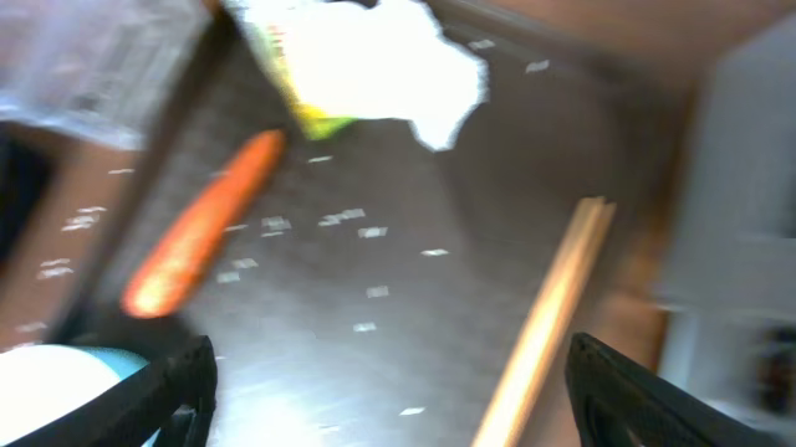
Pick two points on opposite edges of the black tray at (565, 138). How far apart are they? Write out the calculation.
Physical span ≈ 27.0 cm
Opposite edges: (159, 123), (528, 309)
Apparent span = sqrt((528 - 159)^2 + (309 - 123)^2) = 413 px
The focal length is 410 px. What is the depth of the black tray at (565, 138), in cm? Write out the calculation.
Depth = focal length * physical span / apparent span = 410 * 27.0 / 413 = 26.8 cm
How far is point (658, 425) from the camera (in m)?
0.060
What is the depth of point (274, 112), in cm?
27.0
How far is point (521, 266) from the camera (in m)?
0.244
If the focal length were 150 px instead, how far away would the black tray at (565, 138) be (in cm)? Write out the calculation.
Depth = focal length * physical span / apparent span = 150 * 27.0 / 413 = 9.8 cm
